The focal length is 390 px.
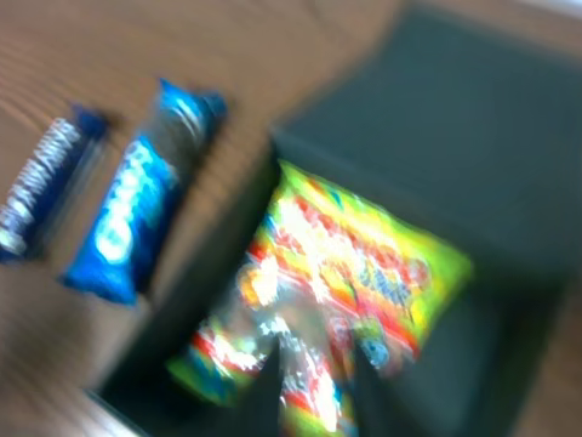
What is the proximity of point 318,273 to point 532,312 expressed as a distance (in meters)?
0.14

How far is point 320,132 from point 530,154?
160mm

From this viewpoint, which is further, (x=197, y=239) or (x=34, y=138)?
(x=34, y=138)

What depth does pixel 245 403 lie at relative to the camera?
0.201ft

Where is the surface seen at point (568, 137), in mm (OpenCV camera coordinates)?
(227, -66, 309)

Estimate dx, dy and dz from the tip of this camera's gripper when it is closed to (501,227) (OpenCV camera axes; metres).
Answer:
(0.116, -0.029, 0.124)

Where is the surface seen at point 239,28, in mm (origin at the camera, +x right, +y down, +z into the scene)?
(-51, -190, 396)

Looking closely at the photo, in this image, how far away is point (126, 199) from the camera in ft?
0.96

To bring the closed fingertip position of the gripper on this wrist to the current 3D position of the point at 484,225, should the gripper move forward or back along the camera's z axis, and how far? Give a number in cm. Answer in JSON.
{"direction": "forward", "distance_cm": 12.4}

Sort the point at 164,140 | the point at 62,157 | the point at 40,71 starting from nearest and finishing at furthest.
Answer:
the point at 164,140 < the point at 62,157 < the point at 40,71

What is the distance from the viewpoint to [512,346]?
239 millimetres

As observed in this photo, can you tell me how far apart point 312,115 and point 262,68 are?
13.3 cm

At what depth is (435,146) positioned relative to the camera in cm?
27.0

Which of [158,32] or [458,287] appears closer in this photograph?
[458,287]

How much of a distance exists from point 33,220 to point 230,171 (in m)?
0.16

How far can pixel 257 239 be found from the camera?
0.980ft

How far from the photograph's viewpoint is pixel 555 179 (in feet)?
0.87

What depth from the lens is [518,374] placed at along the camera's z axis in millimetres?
205

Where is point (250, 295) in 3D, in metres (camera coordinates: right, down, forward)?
(-0.028, 0.054, 0.281)

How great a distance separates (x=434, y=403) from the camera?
0.25 metres

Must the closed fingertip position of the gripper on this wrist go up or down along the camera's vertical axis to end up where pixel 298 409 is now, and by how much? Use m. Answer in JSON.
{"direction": "down", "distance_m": 0.087}

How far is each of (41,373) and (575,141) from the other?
449 millimetres

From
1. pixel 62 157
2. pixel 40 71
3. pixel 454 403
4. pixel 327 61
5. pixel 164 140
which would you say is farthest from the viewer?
pixel 40 71

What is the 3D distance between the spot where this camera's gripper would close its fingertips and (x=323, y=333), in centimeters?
17.3

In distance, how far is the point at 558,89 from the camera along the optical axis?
334 mm

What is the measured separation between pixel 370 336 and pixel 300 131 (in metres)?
0.14

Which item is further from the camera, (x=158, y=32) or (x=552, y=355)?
(x=158, y=32)
